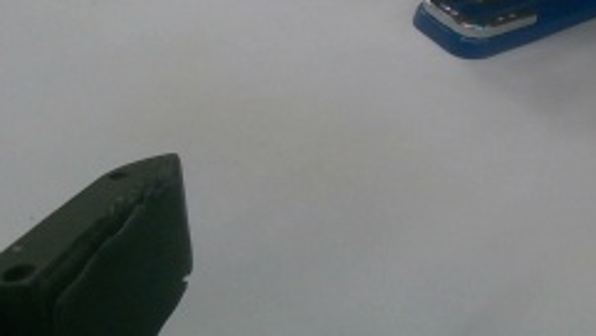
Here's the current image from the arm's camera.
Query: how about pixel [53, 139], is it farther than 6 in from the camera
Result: yes
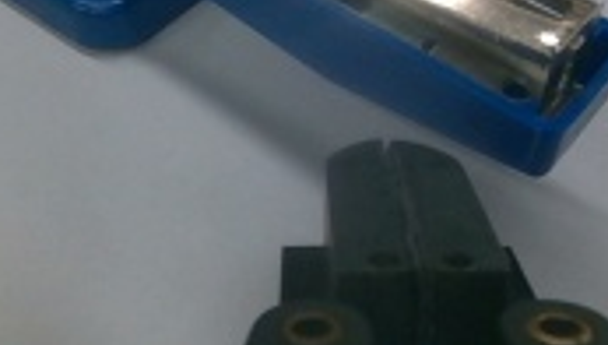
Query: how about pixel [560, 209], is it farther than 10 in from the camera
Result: no
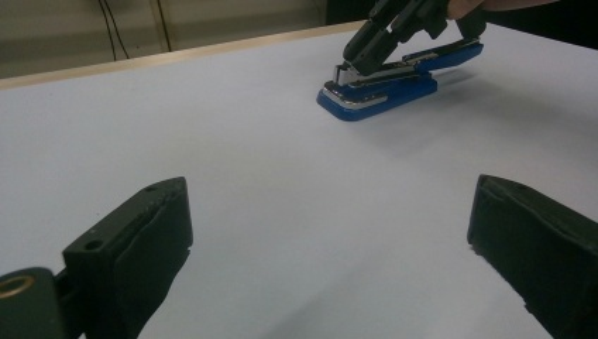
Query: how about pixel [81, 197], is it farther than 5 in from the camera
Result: yes
